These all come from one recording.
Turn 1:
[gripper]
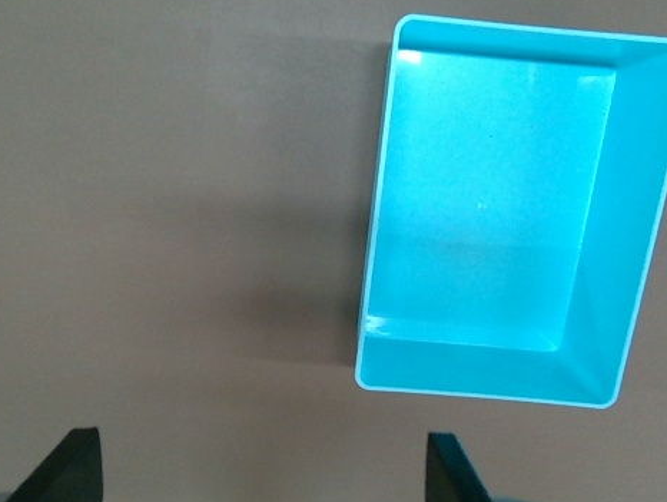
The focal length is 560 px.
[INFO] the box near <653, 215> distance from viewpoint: 477mm
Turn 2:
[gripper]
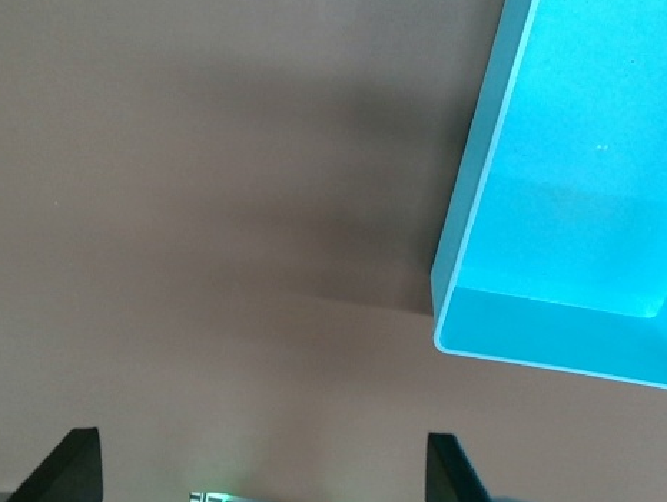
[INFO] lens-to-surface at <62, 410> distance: 617mm
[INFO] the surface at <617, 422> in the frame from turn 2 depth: 596mm
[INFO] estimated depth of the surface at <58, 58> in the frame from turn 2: 451mm
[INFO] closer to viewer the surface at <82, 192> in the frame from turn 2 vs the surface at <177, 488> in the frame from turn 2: the surface at <82, 192> in the frame from turn 2
